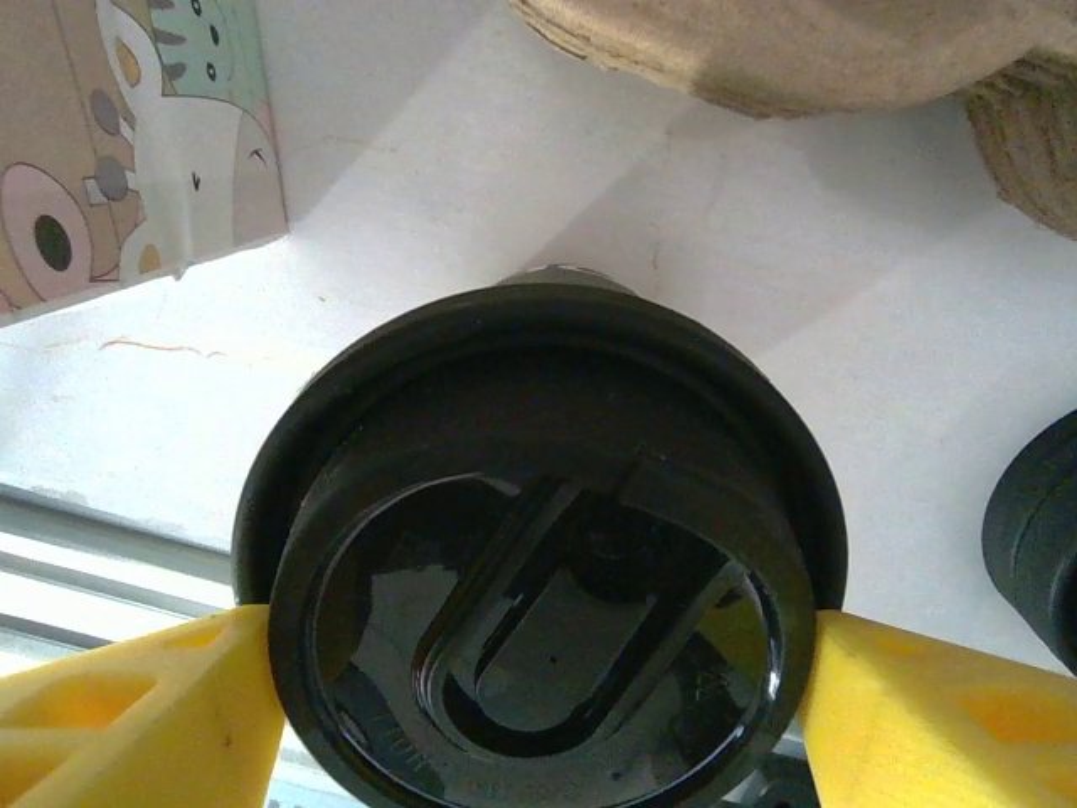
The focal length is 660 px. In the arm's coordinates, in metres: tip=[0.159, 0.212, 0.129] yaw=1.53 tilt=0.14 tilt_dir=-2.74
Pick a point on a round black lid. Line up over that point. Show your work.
Round black lid: pixel (539, 573)
Spot straight below the gripper: (544, 640)
Error right in the picture ~ -0.001 m
Error up in the picture ~ 0.015 m
Picture right, in the arm's axes = (cos(yaw), sin(yaw)) = (cos(1.53), sin(1.53)) = (0.041, 0.999)
Picture up, in the arm's axes = (-sin(yaw), cos(yaw)) = (-0.999, 0.041)
Move = error right * picture right + error up * picture up = -0.001 * (0.041, 0.999) + 0.015 * (-0.999, 0.041) = (-0.015, 0.000) m
New position = tip + move = (0.159, 0.212) + (-0.015, 0.000) = (0.144, 0.212) m
Length of the move = sqrt((-0.015)**2 + 0.000**2) = 0.015 m
Lined up already (within 0.02 m)? 0.015 < 0.02, so yes
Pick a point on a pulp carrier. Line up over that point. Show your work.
Pulp carrier: pixel (808, 51)
Spot straight below the gripper: (544, 640)
Error right in the picture ~ 0.037 m
Error up in the picture ~ 0.080 m
Picture right, in the arm's axes = (cos(yaw), sin(yaw)) = (cos(1.53), sin(1.53)) = (0.041, 0.999)
Picture up, in the arm's axes = (-sin(yaw), cos(yaw)) = (-0.999, 0.041)
Move = error right * picture right + error up * picture up = 0.037 * (0.041, 0.999) + 0.080 * (-0.999, 0.041) = (-0.078, 0.040) m
New position = tip + move = (0.159, 0.212) + (-0.078, 0.040) = (0.081, 0.252) m
Length of the move = sqrt((-0.078)**2 + 0.040**2) = 0.088 m
Lined up already (within 0.02 m)? 0.088 >= 0.02, so no
